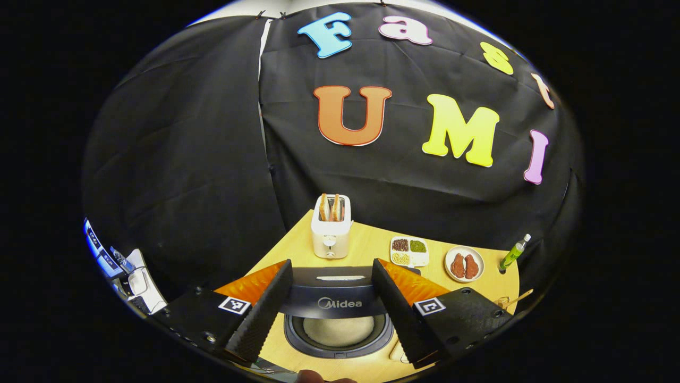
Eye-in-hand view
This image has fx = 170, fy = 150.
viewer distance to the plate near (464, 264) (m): 0.466
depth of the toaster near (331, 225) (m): 0.485
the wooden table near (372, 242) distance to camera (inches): 24.3
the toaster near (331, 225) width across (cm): 11.8
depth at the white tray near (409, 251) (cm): 56.0
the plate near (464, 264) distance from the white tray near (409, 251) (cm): 24.7
